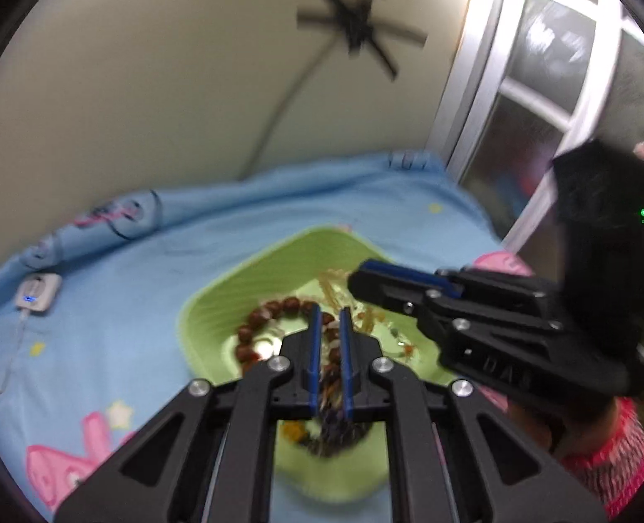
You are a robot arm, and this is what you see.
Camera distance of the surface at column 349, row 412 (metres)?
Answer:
0.067 m
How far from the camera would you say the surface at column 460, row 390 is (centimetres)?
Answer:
6.3 cm
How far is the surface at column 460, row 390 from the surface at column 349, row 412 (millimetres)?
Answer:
35 mm
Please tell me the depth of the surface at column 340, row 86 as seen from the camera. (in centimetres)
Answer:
29.3 cm
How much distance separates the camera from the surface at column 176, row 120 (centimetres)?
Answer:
21.6 cm
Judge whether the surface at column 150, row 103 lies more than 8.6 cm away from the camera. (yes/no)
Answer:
yes
